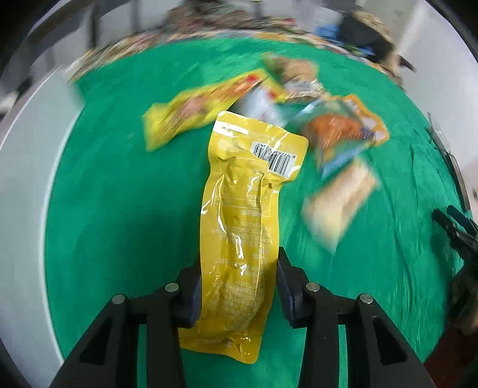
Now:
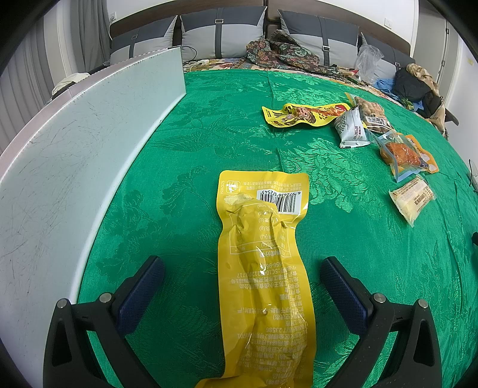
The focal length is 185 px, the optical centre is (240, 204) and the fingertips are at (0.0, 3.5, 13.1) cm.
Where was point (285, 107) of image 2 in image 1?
[173, 101]
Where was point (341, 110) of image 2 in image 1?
[247, 85]
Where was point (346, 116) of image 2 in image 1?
[246, 98]
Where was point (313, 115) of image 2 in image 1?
[206, 106]
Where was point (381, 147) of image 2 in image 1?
[303, 127]
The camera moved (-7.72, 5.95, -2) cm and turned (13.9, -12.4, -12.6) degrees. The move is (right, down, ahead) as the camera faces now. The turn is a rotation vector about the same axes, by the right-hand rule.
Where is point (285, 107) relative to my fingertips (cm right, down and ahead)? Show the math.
In image 1: (173, 101)
Lens distortion: too large to triangulate
Depth ≈ 23.0 cm
Right of the camera ≈ 6.3 cm
Down from the camera ≈ -13.7 cm
Offset = (right, down, depth) - fingertips = (6.3, -13.7, 23.0) - (0.0, 3.5, 13.1) = (6.3, -17.2, 9.9) cm
Would closing now pinch that exact spot? no
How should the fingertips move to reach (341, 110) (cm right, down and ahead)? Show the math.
In image 1: (247, 85)
Lens distortion: too large to triangulate
Depth ≈ 23.2 cm
Right of the camera ≈ 15.8 cm
Down from the camera ≈ -14.8 cm
Offset = (right, down, depth) - fingertips = (15.8, -14.8, 23.2) - (0.0, 3.5, 13.1) = (15.8, -18.3, 10.1) cm
Would closing now pinch that exact spot? no
